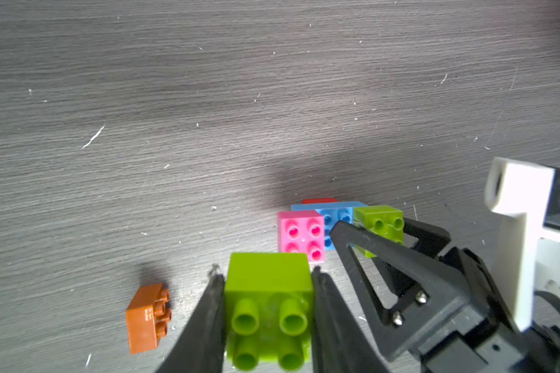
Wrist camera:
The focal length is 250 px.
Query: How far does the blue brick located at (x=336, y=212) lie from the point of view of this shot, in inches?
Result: That's 7.9 inches.
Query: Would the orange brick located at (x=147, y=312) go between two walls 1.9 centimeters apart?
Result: no
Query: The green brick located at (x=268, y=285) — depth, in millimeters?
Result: It's 79 millimeters away.
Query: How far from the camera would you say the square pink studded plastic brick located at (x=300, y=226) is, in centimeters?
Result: The depth is 17.2 centimeters.
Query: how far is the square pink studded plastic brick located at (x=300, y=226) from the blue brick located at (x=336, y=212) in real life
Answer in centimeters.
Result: roughly 4.4 centimeters
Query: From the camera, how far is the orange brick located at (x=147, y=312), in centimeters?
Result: Depth: 18.3 centimeters.
